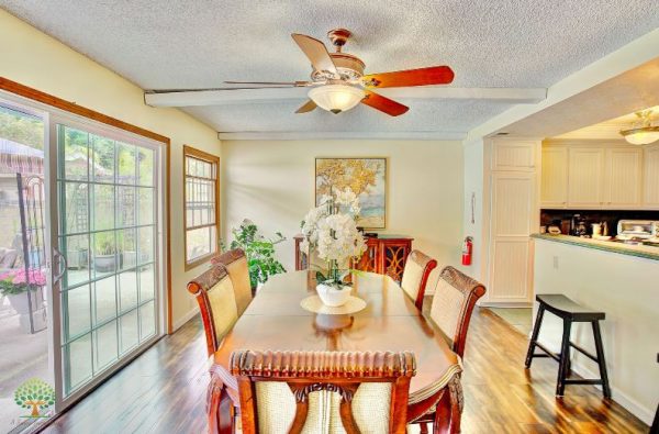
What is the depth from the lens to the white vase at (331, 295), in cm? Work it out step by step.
Opposite edges: (316, 291), (351, 294)
Physical size across the view ≈ 19.8 cm
Apparent size = √((351 - 316)² + (294 - 291)²) = 35 px
Focal length ≈ 330 px
Depth = focal length · physical size / apparent size = 330 · 19.8 / 35 = 186.7 cm
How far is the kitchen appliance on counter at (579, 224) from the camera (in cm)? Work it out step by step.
Opposite edges: (578, 213), (578, 236)
Physical size across the view ≈ 32.8 cm
Apparent size = 236 - 213 = 23 px
Depth = focal length · physical size / apparent size = 330 · 32.8 / 23 = 470.6 cm
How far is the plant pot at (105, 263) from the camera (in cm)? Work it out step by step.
Opposite edges: (93, 263), (116, 263)
Physical size across the view ≈ 18.0 cm
Apparent size = 116 - 93 = 23 px
Depth = focal length · physical size / apparent size = 330 · 18.0 / 23 = 258.3 cm
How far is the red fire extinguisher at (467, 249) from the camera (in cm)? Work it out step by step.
Opposite edges: (468, 236), (466, 266)
Physical size across the view ≈ 41.0 cm
Apparent size = √((468 - 466)² + (266 - 236)²) = 30 px
Depth = focal length · physical size / apparent size = 330 · 41.0 / 30 = 451.0 cm
